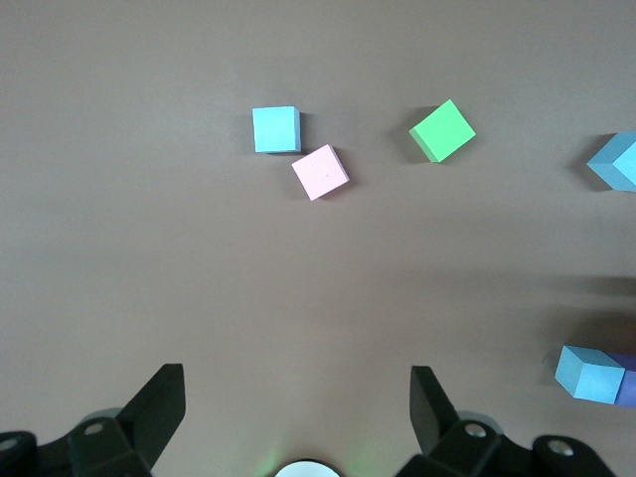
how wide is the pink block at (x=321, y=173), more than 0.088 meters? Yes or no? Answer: no
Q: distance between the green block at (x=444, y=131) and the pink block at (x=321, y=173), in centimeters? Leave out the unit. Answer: 17.9
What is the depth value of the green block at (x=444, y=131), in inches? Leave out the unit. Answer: 20.7
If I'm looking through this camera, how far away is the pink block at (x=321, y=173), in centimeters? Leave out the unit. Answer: 55.5
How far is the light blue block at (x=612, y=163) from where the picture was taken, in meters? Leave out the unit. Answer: 0.516
